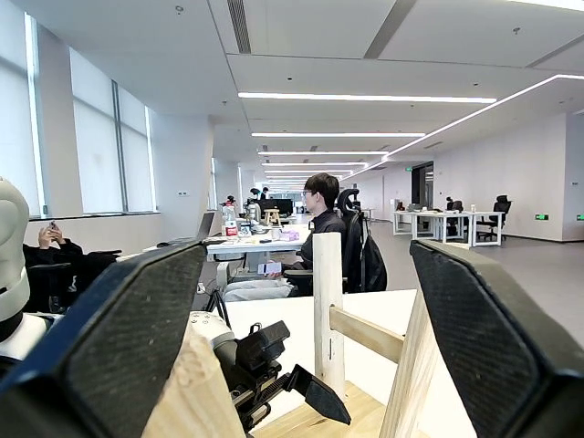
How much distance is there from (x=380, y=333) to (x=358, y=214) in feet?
2.899

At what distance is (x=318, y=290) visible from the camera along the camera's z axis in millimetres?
345

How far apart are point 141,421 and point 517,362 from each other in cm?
8.4

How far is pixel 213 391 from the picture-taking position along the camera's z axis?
3.81 inches

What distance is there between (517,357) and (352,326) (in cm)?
26.4

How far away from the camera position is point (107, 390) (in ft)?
0.183

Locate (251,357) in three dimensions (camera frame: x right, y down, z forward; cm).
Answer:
(-5.0, 11.8, 26.3)

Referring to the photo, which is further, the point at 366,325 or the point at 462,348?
the point at 366,325

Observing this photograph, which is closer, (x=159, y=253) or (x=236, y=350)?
(x=159, y=253)

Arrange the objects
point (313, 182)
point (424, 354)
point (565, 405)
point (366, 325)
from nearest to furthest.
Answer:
point (565, 405), point (424, 354), point (366, 325), point (313, 182)

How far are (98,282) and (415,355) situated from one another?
21.3 cm

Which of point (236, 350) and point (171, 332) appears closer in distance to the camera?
point (171, 332)

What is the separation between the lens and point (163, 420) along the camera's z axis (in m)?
0.083

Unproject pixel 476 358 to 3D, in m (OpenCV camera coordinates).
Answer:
(0.040, 0.029, 0.065)

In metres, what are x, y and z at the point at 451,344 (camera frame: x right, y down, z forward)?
(0.039, 0.030, 0.075)

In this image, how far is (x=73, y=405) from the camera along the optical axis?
4.8 centimetres

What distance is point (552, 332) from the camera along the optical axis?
51 mm

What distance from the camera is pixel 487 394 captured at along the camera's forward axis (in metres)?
0.061

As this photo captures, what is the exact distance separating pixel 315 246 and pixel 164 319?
27.0cm

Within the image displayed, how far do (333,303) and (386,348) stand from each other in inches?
3.63

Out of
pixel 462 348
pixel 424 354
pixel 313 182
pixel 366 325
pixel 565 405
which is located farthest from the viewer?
pixel 313 182

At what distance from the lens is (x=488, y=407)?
0.200 feet

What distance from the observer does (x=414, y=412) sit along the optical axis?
0.719 feet
